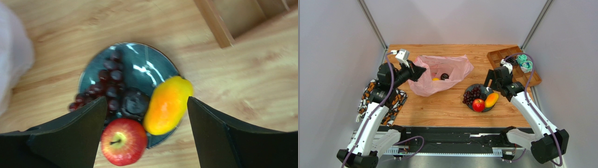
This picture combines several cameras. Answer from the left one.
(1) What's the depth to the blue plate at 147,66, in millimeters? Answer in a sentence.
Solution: From the viewpoint of this photo, the blue plate at 147,66 is 291 millimeters away.
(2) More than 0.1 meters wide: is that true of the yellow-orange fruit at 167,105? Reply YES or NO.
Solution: NO.
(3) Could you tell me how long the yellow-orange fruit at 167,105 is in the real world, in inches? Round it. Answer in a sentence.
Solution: Tip to tip, the yellow-orange fruit at 167,105 measures about 4 inches.
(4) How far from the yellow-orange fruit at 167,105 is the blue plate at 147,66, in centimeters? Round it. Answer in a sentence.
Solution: The straight-line distance between the blue plate at 147,66 and the yellow-orange fruit at 167,105 is 9 centimeters.
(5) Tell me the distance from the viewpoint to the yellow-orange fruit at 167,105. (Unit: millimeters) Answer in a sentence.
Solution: The yellow-orange fruit at 167,105 lies at roughly 235 millimeters from the camera.
